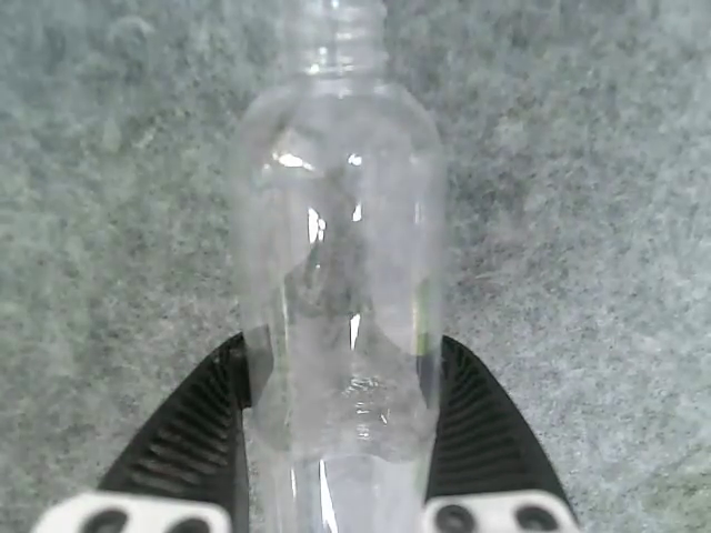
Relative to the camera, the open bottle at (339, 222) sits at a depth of 0.12 m.
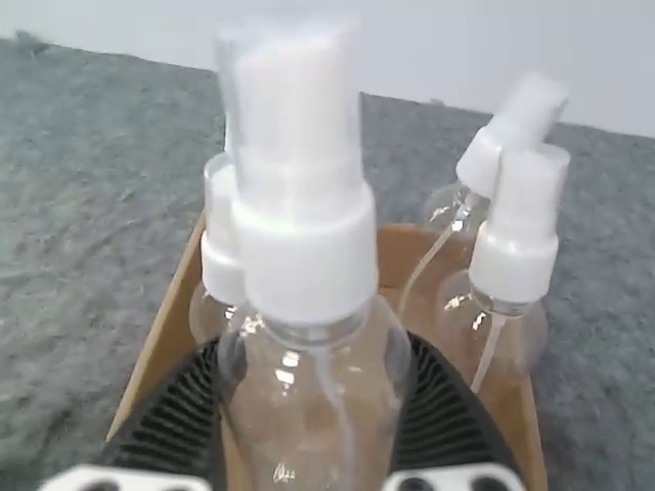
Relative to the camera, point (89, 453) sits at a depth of 0.21 m.
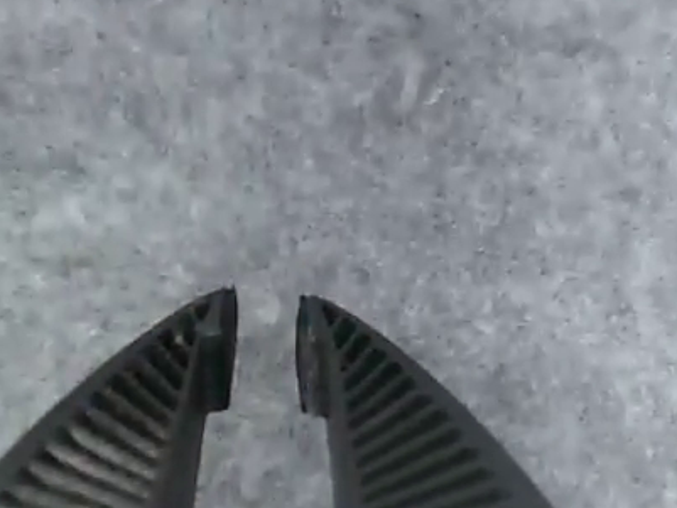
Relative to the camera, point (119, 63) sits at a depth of 0.17 m.
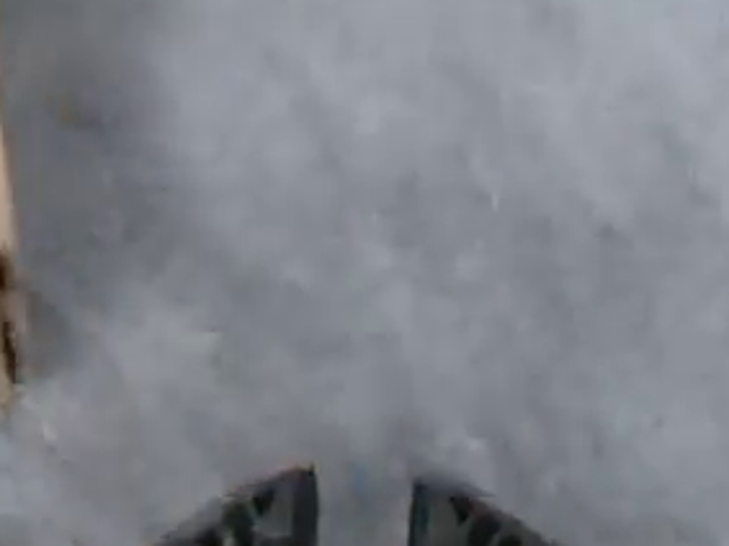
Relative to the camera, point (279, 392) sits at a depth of 0.18 m.
